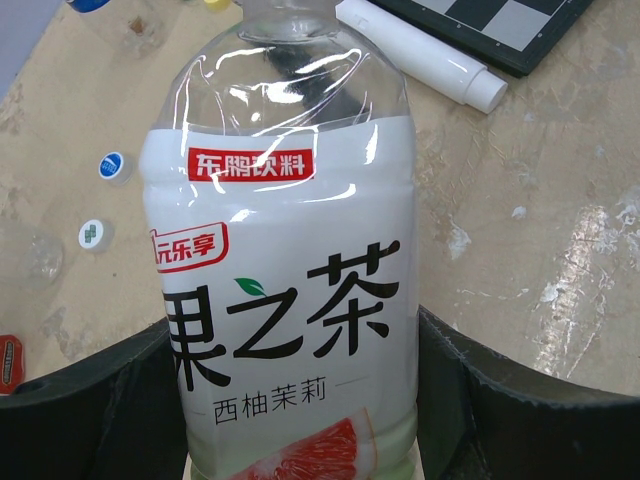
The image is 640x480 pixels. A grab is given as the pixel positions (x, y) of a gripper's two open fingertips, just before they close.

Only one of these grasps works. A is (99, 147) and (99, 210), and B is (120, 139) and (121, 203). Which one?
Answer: B

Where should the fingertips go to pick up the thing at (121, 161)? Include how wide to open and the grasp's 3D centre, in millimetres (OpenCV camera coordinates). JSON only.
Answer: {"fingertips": [[106, 191], [134, 149]], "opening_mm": 50, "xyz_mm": [-205, -72, 385]}

